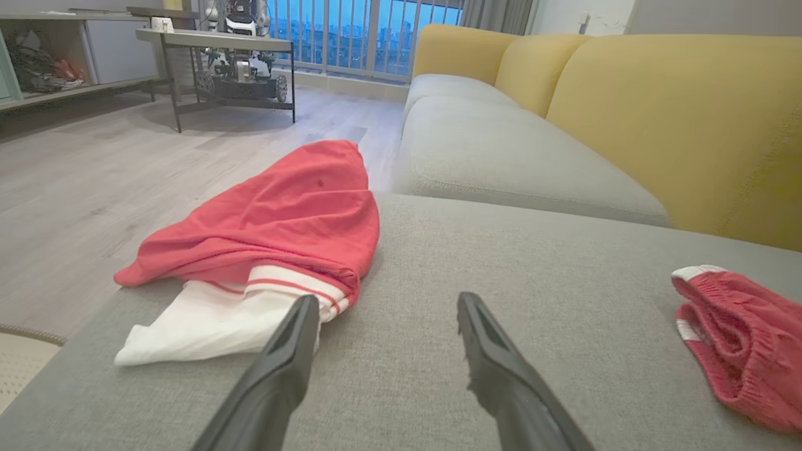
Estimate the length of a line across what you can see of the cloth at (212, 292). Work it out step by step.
Actual size ≈ 22.1 cm
Opposite edges: (125, 343), (373, 200)
Size in pixels = √((373 − 125)² + (343 − 200)²) = 286 px
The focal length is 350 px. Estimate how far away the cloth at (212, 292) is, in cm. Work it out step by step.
Distance = focal length × actual size / size in pixels = 350 × 22.1 / 286 = 27.0 cm
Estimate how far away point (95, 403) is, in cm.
20.6
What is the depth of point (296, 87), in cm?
334.6
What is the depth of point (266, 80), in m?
2.491
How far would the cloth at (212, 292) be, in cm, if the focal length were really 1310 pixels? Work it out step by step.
Distance = focal length × actual size / size in pixels = 1310 × 22.1 / 286 = 101.2 cm
